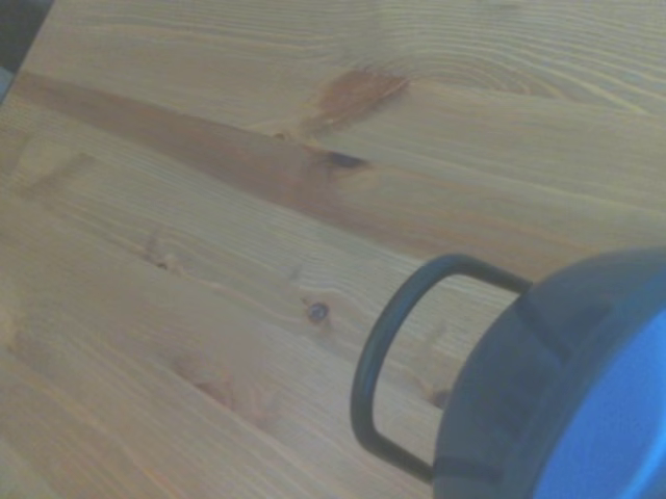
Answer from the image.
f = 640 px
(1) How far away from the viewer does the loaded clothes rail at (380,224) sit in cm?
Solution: loaded clothes rail not visible
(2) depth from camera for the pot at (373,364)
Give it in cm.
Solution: 12.5 cm
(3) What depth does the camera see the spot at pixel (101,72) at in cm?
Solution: 46.7 cm
